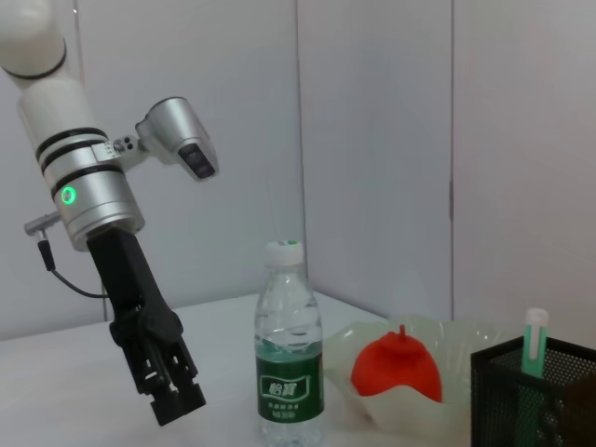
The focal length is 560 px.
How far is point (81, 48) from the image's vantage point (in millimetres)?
837

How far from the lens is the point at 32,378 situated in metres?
0.672

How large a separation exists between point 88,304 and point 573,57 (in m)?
0.745

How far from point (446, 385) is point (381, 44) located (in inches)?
18.37

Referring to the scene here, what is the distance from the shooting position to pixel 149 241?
0.924m

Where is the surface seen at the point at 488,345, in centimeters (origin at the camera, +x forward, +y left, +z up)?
(61.5, -19.9, -13.0)

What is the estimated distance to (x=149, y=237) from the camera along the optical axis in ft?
3.030

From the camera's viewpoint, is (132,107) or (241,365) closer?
(241,365)

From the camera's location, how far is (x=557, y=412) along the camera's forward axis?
13.72 inches

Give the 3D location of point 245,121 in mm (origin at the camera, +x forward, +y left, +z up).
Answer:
(977, 103, 179)

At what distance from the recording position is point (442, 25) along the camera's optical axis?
68.1 centimetres

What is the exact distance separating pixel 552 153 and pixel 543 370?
0.785 feet

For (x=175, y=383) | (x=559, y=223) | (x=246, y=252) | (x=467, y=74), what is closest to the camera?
(x=175, y=383)

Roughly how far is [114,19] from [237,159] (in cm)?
28.8

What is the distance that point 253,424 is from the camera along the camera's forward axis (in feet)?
1.769

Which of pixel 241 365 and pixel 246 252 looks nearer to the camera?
pixel 241 365

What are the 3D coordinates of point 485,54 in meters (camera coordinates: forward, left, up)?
(0.625, -0.199, 0.187)

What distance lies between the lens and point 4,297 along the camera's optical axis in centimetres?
82.7

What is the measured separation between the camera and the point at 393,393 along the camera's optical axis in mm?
459

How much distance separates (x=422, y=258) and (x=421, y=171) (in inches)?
4.56

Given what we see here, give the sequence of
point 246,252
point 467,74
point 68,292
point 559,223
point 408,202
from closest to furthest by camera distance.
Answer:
point 559,223 < point 467,74 < point 408,202 < point 68,292 < point 246,252

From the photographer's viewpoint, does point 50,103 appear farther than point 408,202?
No

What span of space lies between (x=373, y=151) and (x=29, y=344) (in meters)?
0.557
